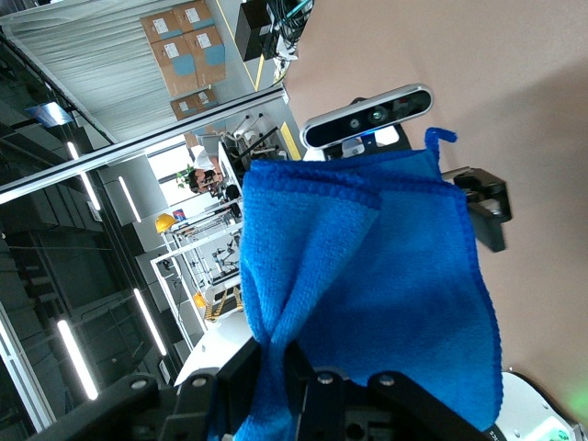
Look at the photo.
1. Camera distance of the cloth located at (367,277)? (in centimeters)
16.6 centimeters
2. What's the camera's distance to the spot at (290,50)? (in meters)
1.089 meters
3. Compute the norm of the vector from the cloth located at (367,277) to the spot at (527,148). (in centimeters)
45.8 centimeters
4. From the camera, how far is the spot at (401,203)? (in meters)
0.167 meters
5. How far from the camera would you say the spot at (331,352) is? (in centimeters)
16.0 centimeters
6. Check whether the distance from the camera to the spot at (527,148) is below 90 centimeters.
Yes
